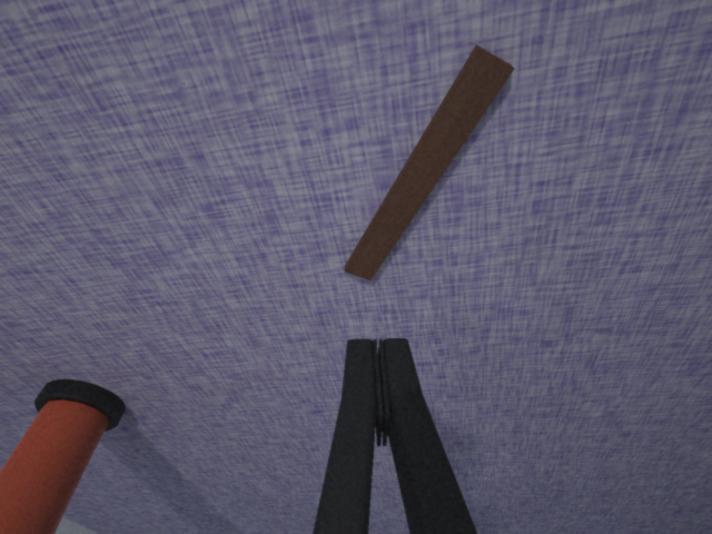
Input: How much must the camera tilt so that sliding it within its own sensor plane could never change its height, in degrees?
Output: 42°.
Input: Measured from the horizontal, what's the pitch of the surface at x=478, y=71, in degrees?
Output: 0°.
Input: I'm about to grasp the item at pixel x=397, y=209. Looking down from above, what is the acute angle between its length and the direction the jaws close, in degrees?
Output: 65°.
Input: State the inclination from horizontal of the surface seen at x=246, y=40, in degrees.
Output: 0°.
